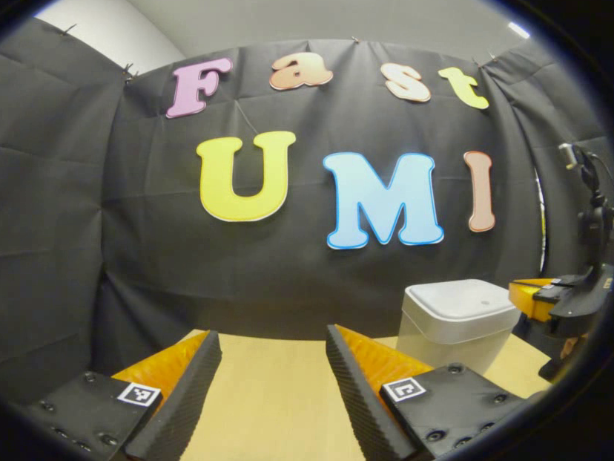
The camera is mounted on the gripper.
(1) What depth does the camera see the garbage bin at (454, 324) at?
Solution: Roughly 31.1 cm.
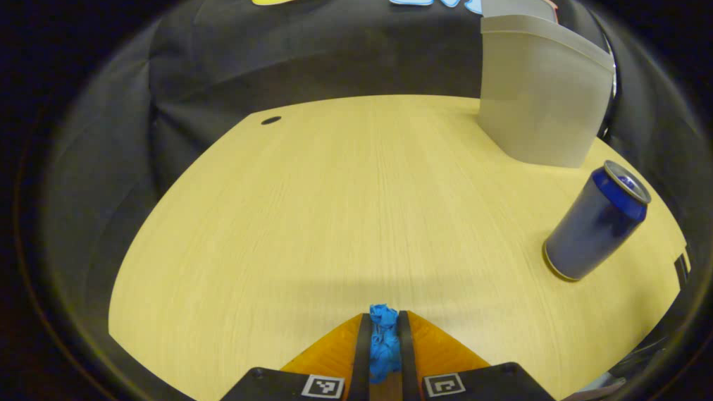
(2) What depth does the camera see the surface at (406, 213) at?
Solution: Roughly 23.1 cm.
